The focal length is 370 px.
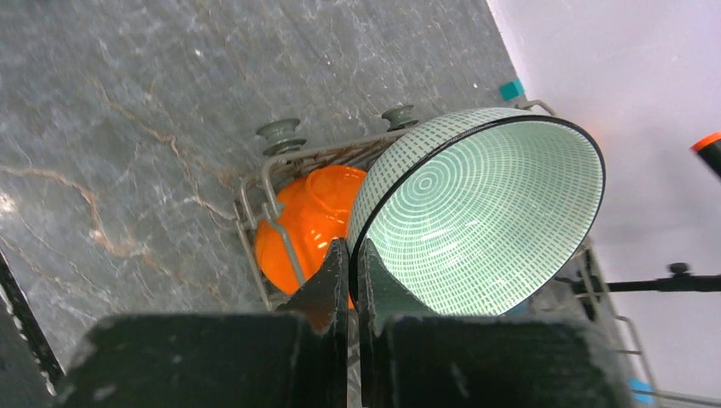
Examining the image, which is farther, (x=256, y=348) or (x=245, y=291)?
(x=245, y=291)

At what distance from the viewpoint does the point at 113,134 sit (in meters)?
0.249

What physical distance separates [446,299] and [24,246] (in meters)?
0.238

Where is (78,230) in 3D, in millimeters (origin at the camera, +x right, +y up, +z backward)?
(-173, -16, -225)

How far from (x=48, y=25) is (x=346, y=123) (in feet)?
0.781

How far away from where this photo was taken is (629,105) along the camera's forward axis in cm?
57.6

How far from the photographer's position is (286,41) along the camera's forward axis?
354 millimetres

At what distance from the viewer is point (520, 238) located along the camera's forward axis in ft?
0.592

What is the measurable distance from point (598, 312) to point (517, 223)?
60.0 centimetres

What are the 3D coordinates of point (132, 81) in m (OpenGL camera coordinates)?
(-0.163, 0.090, -0.263)

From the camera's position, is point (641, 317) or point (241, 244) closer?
point (241, 244)

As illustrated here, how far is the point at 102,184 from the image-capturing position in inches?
9.38

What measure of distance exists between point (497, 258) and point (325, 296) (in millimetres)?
124

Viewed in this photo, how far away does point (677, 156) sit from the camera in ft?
1.835

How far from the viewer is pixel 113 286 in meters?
0.230

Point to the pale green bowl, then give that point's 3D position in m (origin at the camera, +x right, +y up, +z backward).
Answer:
[485,229], at (0.064, -0.013, -0.186)

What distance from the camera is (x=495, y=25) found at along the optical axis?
633 mm

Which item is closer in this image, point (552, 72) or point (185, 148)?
point (185, 148)
